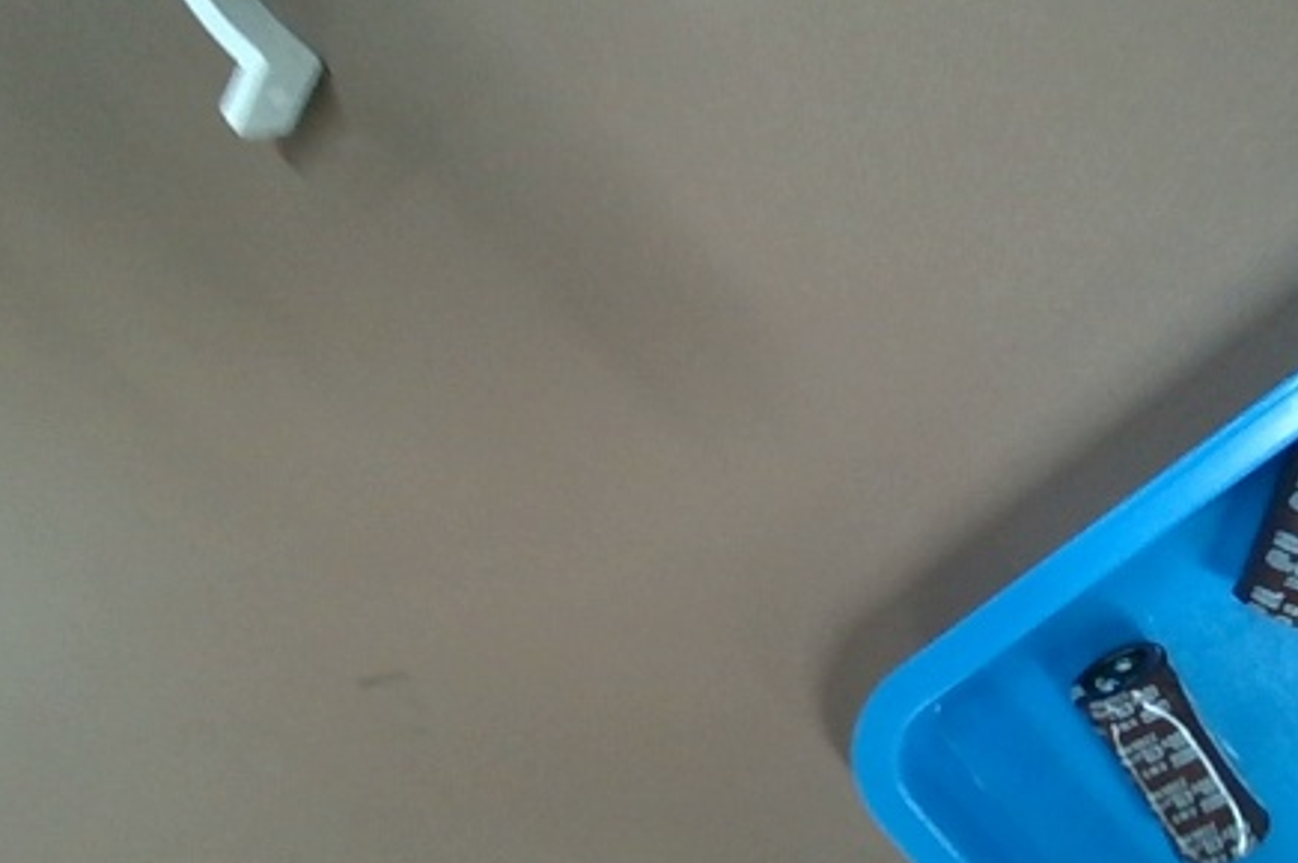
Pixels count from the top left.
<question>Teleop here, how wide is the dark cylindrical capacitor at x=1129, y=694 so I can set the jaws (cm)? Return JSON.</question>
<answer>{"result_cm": 2.4}</answer>
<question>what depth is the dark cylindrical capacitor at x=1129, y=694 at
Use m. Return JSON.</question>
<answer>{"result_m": 0.317}</answer>
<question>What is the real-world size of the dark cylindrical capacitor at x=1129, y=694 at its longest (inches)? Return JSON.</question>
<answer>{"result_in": 2.6}</answer>
